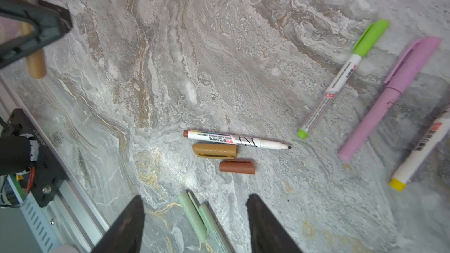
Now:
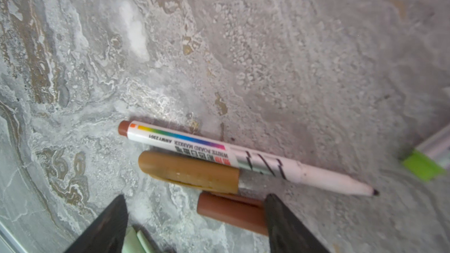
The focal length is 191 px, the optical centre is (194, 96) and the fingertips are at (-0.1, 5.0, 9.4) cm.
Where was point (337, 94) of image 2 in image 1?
[270, 111]
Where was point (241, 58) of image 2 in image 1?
[234, 100]
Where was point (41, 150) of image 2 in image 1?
[136, 153]
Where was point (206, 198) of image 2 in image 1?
[223, 162]
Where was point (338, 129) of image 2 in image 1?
[273, 124]
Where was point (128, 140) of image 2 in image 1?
[186, 140]
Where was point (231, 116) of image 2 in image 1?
[232, 124]
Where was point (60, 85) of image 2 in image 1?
[153, 118]
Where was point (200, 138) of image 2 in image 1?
[219, 134]
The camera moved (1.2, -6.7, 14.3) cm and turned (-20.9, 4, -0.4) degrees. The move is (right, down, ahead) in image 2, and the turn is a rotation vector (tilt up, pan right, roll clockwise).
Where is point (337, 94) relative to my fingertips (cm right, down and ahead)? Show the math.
In image 1: (270, 111)
Lens distortion: small
Corrected for the turn = (270, 111) rotated by (20.9, -4, 0.4) degrees = (258, 41)
Disparity in x = 258 - 337 = -79 px
Pixels from centre = 258 - 194 = 64 px
Depth = (focal length × move right - pixels from centre × move ahead) / disparity = (191 × 1.2 - 64 × 14.3) / (-79) = (229.2 - 915.2) / (-79) = -686 / (-79) = 8.7 cm
Right of the camera = (x - centre x) × depth / focal length = (337 - 194) × 8.7 / 191 = 6.5 cm
Down from the camera = (y - centre y) × depth / focal length = (94 - 96) × 8.7 / 191 = -0.1 cm
From the fingertips = (right, down, depth) - fingertips = (6.5, -0.1, 8.7) - (-0.1, 5.0, 9.4) = (6.6, -5.1, -0.7) cm
Between the fingers? no
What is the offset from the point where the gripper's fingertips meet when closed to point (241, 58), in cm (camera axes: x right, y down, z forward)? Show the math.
In image 1: (234, 100)
Lens distortion: small
Corrected for the turn = (234, 100) rotated by (20.9, -4, 0.4) degrees = (222, 28)
Disparity in y = 28 - 58 = -30 px
Pixels from centre = 28 - 96 = -68 px
Depth = (focal length × move down - pixels from centre × move ahead) / disparity = (191 × (-6.7) - (-68) × 14.3) / (-30) = (-1279.7 - (-972.4)) / (-30) = -307.3 / (-30) = 10.2 cm
Right of the camera = (x - centre x) × depth / focal length = (241 - 194) × 10.2 / 191 = 2.5 cm
Down from the camera = (y - centre y) × depth / focal length = (58 - 96) × 10.2 / 191 = -2.0 cm
From the fingertips = (right, down, depth) - fingertips = (2.5, -2.0, 10.2) - (-0.1, 5.0, 9.4) = (2.6, -7.0, 0.8) cm
Between the fingers? no
